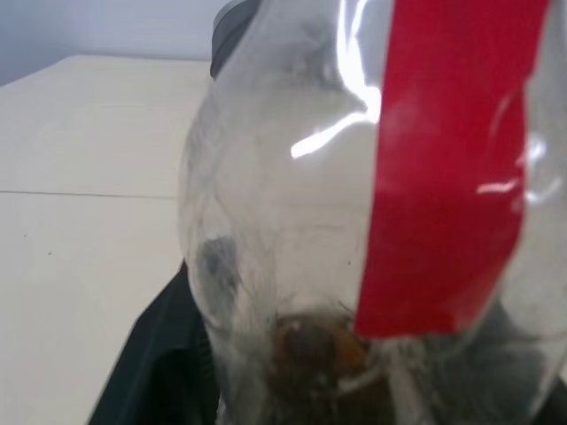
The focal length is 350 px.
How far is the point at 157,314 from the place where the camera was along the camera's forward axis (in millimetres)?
67
